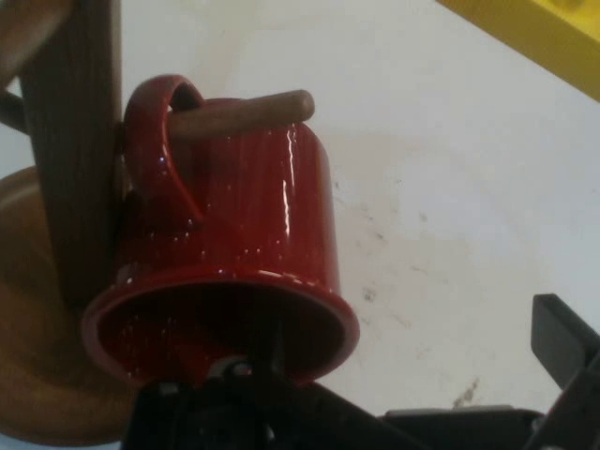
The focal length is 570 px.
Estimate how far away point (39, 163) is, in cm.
19.6
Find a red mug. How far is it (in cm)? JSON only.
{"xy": [226, 247], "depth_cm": 18.4}
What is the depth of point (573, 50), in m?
0.740
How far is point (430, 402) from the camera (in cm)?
30.7
